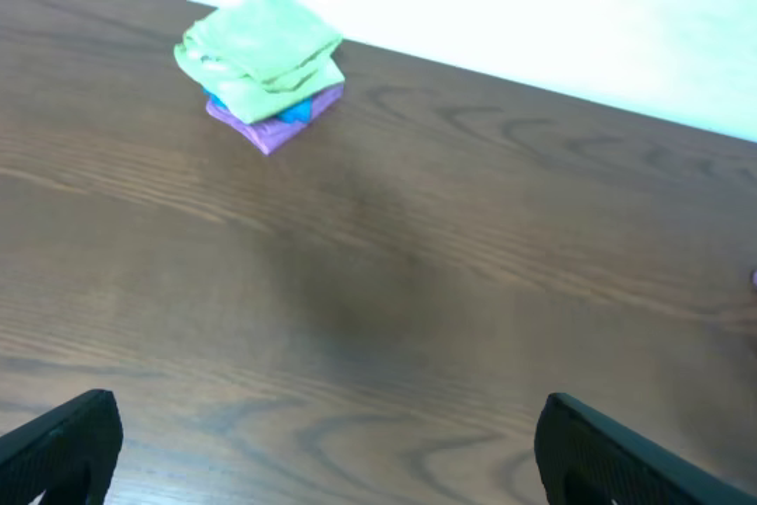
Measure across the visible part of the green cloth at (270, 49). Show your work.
Physical size: about 17.1 cm
Endpoints: (202, 83), (324, 23)
Size in pixels = sqrt((324 - 202)^2 + (83 - 23)^2) = 136 px
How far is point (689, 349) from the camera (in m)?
0.569
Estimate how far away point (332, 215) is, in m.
0.563
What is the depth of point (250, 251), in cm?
52.6
